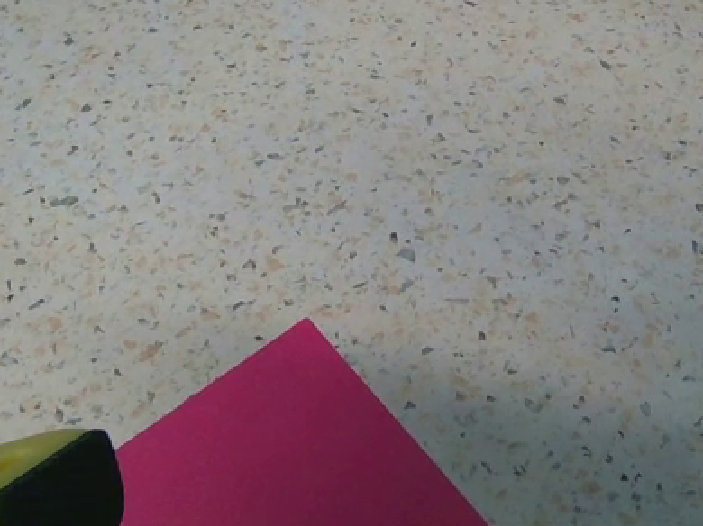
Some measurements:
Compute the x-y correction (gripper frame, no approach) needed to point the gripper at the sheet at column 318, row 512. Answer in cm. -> 3.0 cm to the left and 5.8 cm down
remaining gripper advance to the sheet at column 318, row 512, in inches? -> 1.6 in
